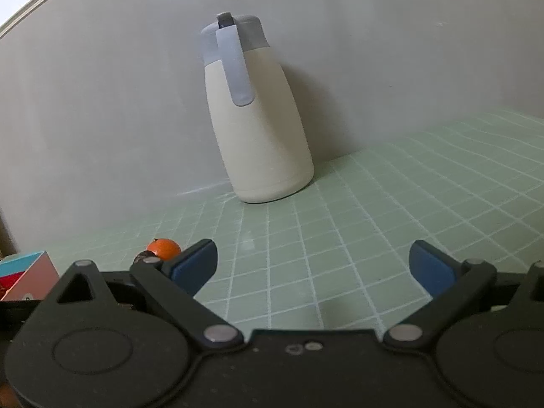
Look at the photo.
Suppose the robot spins its wrist half a turn around the camera's viewing axis. Would the small orange fruit at pixel 166,248 then appear left or right of the white thermos jug?
Right
If the white thermos jug got shoved toward the small orange fruit at pixel 166,248, would it move to the right from the camera's view?
No
